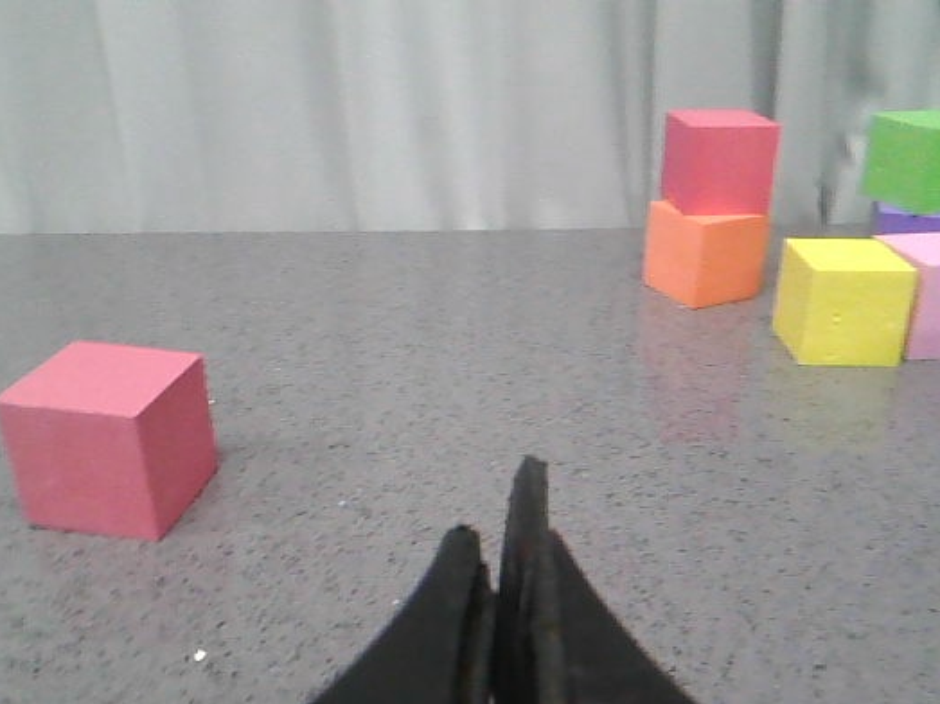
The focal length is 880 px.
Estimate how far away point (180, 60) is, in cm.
68.8
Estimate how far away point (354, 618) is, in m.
0.329
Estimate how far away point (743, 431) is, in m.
0.464
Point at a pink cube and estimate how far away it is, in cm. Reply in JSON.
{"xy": [108, 435], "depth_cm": 34.6}
